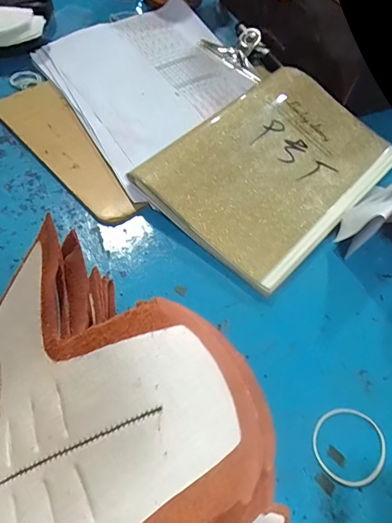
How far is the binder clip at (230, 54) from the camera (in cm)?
53.1
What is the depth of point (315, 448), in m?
0.283
